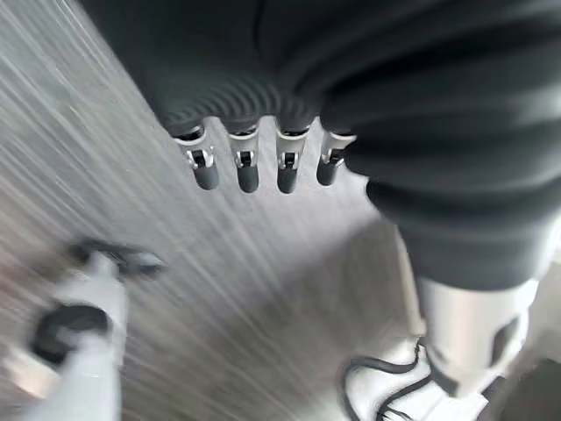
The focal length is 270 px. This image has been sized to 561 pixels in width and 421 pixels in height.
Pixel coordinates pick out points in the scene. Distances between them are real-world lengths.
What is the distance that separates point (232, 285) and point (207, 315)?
4.50 inches

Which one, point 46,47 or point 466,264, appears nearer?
point 466,264

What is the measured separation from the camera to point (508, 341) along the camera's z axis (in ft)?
0.268

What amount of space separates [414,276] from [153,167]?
586mm

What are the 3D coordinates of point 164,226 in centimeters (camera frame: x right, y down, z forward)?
(-28.1, 0.0, 62.9)

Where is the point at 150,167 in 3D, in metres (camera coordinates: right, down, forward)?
(-0.280, -0.123, 0.561)

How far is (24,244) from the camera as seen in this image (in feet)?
1.659

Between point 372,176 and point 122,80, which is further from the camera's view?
point 122,80

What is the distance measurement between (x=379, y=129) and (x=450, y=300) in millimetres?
53

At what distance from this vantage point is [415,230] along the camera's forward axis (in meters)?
0.071

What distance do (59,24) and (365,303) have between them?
4.492 ft

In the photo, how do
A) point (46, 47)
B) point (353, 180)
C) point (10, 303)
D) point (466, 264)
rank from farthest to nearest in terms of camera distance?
point (353, 180) > point (10, 303) > point (46, 47) > point (466, 264)

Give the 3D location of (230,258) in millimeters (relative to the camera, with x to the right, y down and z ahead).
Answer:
(-160, 89, 770)

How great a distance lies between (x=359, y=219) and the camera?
1034 millimetres

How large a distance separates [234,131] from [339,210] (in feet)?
2.766

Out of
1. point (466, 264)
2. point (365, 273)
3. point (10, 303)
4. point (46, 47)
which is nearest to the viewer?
point (466, 264)

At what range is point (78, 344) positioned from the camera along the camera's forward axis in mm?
348

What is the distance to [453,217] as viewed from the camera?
6.1 centimetres

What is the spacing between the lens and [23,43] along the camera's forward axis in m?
0.398

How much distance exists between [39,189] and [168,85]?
1.916ft

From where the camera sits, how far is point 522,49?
4.1 centimetres

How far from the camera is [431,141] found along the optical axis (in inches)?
2.11

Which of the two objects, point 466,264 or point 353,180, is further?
point 353,180
